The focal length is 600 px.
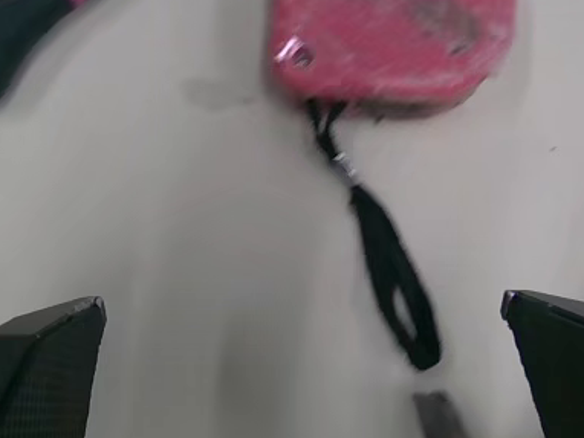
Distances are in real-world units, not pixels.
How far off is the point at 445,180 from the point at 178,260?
0.071 meters

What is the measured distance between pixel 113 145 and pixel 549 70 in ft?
0.387

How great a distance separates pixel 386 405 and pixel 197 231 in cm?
6.1

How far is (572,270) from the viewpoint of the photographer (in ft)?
0.503

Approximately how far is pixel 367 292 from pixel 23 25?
106 millimetres

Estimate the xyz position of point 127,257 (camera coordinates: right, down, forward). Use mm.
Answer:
(-40, 9, 141)

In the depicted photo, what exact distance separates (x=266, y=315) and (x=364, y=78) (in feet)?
0.198

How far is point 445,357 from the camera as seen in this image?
0.469 ft

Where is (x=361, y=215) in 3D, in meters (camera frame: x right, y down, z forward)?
(0.017, -0.001, 0.149)

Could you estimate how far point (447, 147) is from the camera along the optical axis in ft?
0.523

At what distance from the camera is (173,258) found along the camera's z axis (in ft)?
0.468

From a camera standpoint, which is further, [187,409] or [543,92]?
[543,92]

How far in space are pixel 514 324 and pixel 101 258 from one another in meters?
0.092

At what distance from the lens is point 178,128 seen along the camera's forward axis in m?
0.152

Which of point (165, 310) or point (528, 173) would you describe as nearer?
point (165, 310)

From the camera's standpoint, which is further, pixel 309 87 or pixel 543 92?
pixel 543 92

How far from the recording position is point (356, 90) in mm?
145

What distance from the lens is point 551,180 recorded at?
16.0 cm

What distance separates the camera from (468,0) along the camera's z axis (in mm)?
153

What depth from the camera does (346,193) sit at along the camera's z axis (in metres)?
0.152

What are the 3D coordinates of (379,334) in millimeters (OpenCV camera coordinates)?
(21, 28, 143)
